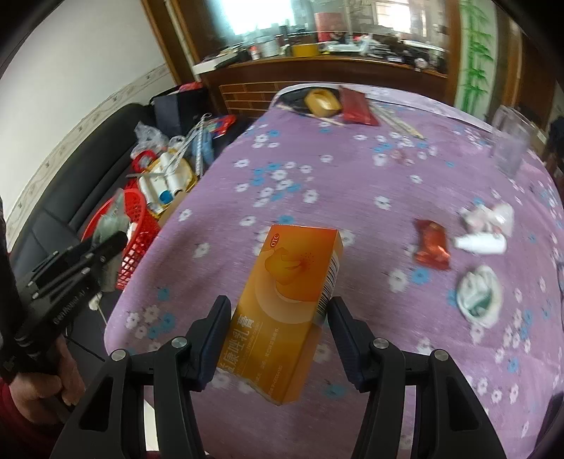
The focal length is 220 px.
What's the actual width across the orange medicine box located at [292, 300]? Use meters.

Approximately 0.049 meters.

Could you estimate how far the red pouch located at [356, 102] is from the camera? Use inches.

Approximately 15.8 inches.

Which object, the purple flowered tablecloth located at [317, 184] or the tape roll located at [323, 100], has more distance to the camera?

The tape roll.

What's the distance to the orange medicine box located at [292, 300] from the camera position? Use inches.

Approximately 4.4 inches.

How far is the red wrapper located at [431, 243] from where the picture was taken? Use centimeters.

Approximately 19.8 centimeters.

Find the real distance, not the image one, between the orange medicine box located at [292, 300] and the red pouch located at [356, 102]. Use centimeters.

Approximately 49.3 centimeters.

